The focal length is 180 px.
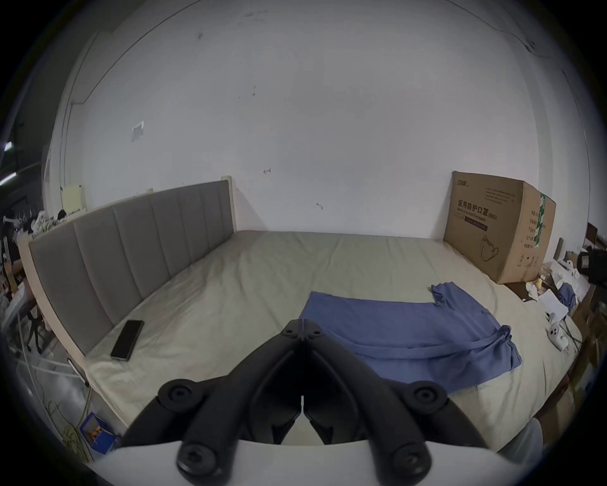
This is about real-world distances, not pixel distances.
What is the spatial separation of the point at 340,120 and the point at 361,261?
32.53 inches

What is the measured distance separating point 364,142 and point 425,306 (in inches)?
36.65

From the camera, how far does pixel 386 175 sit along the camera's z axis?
986mm

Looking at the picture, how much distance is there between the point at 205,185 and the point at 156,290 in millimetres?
590

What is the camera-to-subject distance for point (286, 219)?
1.174 m

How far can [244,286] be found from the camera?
0.589m

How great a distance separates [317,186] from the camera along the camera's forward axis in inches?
42.12

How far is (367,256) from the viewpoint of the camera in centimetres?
80.7

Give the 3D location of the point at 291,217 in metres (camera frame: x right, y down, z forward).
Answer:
(-0.080, -0.170, 1.166)

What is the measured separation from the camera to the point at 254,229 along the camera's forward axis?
1.231 meters

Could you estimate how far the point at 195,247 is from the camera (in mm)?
776

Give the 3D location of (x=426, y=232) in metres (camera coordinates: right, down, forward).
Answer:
(0.868, -0.078, 1.077)

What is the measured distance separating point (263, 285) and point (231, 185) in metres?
0.825

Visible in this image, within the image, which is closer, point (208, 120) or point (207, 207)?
point (207, 207)

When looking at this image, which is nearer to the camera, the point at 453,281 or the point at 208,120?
the point at 453,281

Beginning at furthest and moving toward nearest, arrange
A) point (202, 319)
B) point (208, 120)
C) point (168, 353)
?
point (208, 120) > point (202, 319) > point (168, 353)

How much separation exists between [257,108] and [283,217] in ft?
2.484

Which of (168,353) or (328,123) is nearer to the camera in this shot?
(168,353)

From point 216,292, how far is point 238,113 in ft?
3.628

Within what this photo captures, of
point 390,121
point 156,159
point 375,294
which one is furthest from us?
point 156,159

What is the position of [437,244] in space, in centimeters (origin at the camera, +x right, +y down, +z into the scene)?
(86.9, 0.4, 96.0)

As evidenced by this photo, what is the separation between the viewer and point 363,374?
0.183 feet

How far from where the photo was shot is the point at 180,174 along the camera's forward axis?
113.2 cm
